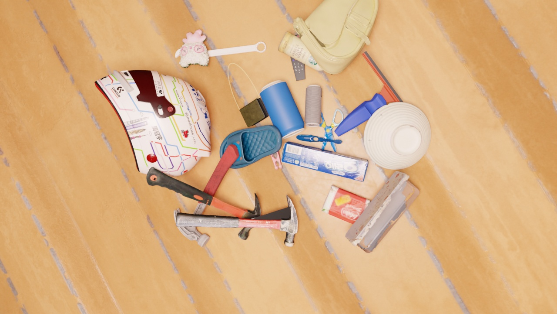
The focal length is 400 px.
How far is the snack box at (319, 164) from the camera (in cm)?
106.7
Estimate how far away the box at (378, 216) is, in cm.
100.5
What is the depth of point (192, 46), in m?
1.115
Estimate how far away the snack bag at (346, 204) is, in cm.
107.4
